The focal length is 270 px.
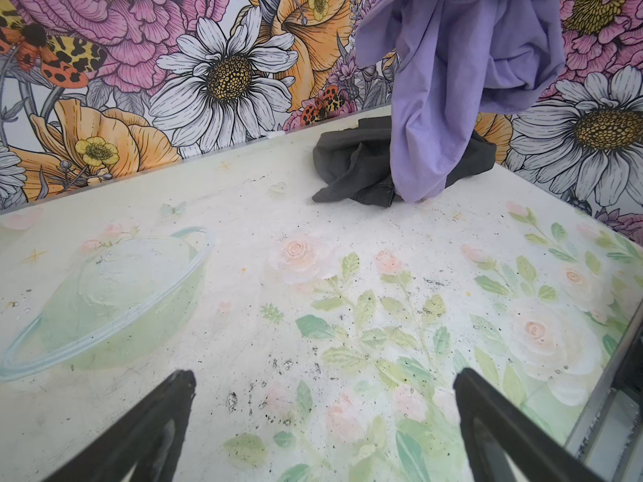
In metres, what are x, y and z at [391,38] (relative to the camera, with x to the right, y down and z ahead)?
(0.092, -0.251, 0.350)

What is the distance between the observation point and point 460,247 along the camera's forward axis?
18.86 inches

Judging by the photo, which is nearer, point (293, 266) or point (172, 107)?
point (293, 266)

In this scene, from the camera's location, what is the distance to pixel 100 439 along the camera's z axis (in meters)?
0.065

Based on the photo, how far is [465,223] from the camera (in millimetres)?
518

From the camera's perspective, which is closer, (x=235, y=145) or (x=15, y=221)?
(x=15, y=221)

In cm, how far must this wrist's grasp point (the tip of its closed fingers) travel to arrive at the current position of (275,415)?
25.0

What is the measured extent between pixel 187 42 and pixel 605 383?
0.812 meters

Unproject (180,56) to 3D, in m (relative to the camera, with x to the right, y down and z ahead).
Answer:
(-0.262, -0.321, 0.498)

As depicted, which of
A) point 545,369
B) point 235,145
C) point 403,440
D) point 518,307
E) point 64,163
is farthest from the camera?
point 235,145

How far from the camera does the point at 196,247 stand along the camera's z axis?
442 mm

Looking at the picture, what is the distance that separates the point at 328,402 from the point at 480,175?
575 millimetres

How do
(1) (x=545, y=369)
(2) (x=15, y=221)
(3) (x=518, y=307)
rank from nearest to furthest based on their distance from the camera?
(1) (x=545, y=369) < (3) (x=518, y=307) < (2) (x=15, y=221)

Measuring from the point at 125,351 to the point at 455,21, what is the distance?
55.0 cm

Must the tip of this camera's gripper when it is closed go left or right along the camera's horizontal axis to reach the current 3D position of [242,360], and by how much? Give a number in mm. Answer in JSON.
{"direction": "left", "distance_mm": 98}

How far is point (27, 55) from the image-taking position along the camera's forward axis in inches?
15.59

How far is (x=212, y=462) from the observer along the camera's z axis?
0.275 m

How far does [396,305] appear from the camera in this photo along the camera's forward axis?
0.399 metres

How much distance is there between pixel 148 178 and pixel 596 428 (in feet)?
2.531

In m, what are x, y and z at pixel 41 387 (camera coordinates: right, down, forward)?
(-0.307, 0.150, 0.307)

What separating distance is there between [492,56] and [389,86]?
0.578m

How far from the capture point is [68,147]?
19.23 inches

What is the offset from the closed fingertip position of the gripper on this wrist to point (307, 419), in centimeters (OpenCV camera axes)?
(-1.6, 13.4, 20.7)

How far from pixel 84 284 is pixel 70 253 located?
71mm

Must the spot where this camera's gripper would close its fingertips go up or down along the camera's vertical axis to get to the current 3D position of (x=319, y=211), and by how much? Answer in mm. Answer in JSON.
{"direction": "up", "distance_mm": 101}

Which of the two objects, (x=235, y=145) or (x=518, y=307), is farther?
(x=235, y=145)

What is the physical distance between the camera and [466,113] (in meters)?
0.344
